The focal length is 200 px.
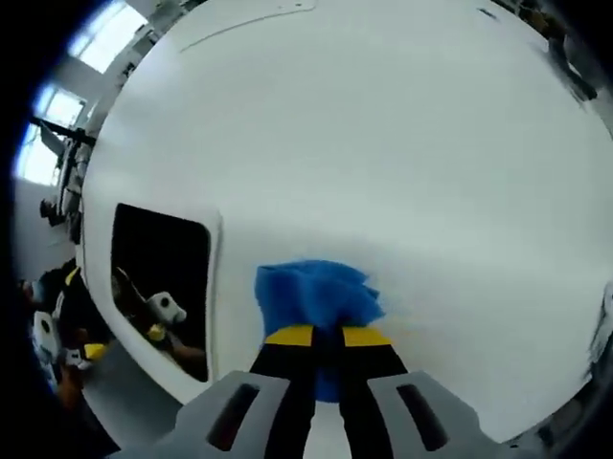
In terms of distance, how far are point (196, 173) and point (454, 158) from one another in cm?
21.8

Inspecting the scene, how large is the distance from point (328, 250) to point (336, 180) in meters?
0.05

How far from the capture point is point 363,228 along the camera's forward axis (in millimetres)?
129

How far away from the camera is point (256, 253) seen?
0.14m

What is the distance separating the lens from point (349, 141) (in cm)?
13.4

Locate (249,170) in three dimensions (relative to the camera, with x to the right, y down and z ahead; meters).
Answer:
(-0.054, -0.049, 0.146)

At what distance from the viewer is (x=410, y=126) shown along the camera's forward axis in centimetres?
12.7

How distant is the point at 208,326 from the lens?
0.461 ft

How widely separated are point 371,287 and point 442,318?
6.0cm

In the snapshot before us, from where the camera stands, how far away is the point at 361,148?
0.13 metres

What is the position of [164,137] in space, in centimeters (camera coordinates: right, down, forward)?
(-19.2, -12.0, 17.4)

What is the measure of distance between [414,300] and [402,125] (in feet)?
0.42

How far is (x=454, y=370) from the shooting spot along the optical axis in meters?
0.11

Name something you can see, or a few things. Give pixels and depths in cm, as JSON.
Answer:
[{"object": "blue cloth", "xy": [316, 292], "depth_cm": 10.2}]

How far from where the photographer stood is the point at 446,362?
0.11 meters

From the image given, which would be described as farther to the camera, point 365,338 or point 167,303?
point 167,303

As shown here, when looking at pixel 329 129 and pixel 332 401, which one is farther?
pixel 329 129

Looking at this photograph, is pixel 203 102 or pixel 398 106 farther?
pixel 203 102
